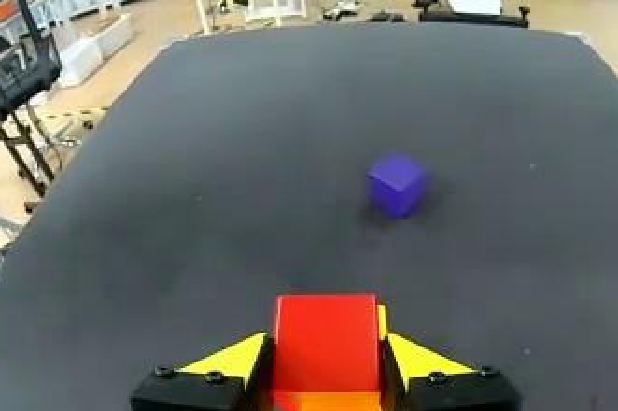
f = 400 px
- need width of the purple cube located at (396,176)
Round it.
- Close to 0.04 meters.
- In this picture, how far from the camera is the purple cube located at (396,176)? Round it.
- I'd estimate 0.28 meters.
